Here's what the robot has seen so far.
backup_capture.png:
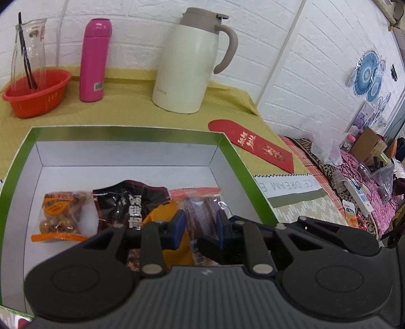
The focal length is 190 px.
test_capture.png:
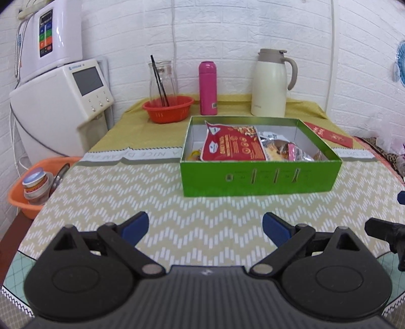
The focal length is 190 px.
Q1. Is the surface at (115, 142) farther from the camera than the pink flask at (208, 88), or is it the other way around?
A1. The pink flask at (208, 88)

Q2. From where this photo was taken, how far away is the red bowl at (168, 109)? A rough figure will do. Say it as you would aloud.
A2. Fifty-five centimetres

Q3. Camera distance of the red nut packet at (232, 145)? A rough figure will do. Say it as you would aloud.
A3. Thirty-four centimetres

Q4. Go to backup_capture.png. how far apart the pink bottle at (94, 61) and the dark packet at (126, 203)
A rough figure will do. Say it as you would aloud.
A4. Thirty-three centimetres

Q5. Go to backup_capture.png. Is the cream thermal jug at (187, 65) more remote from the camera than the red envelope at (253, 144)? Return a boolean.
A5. False

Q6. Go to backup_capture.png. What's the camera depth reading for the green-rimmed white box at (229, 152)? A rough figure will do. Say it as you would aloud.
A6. Twenty-six centimetres

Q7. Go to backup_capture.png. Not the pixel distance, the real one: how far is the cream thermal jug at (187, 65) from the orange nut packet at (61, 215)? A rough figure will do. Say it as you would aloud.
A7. Thirty-seven centimetres

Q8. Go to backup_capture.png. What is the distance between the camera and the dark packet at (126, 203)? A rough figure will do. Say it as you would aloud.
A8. Nineteen centimetres

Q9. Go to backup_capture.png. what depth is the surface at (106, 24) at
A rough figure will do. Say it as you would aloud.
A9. Twenty-six centimetres

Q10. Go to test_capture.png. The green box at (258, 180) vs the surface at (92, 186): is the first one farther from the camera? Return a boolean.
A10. False

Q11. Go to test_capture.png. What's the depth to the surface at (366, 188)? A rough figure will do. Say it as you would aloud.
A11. Thirty centimetres

